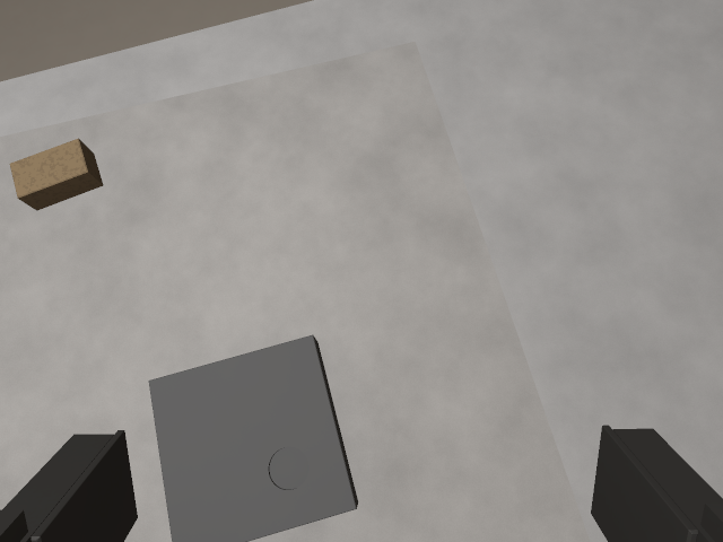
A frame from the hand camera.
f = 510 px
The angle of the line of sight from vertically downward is 17°.
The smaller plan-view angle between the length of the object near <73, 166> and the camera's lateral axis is 23°.
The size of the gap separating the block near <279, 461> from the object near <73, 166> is 7.3 inches.
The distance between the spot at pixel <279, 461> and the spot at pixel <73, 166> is 11.5 inches.
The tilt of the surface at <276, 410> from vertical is 90°.
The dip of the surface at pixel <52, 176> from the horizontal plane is 1°.
